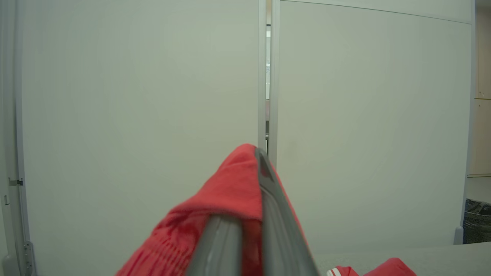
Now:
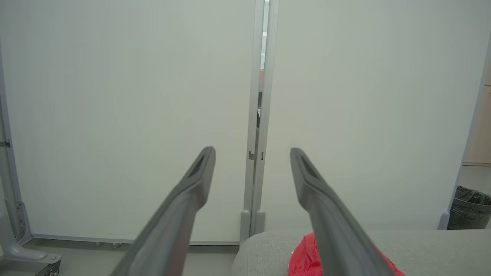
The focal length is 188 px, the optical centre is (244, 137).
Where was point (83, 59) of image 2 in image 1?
[100, 97]
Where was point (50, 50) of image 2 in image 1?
[68, 90]
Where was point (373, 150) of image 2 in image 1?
[379, 168]
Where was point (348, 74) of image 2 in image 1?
[347, 98]
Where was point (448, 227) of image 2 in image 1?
[464, 241]
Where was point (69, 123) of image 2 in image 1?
[83, 158]
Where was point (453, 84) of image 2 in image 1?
[445, 101]
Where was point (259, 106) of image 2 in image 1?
[267, 133]
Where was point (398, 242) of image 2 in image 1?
[419, 259]
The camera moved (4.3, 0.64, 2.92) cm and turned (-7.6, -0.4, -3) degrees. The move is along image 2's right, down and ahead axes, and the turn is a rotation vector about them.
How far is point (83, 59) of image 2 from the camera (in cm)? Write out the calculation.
Match in image 1: (100, 97)
Lens distortion: too large to triangulate
Estimated depth ≈ 66.3 cm
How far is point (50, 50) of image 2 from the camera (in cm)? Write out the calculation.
Match in image 1: (68, 90)
Lens distortion: too large to triangulate
Estimated depth ≈ 64.7 cm
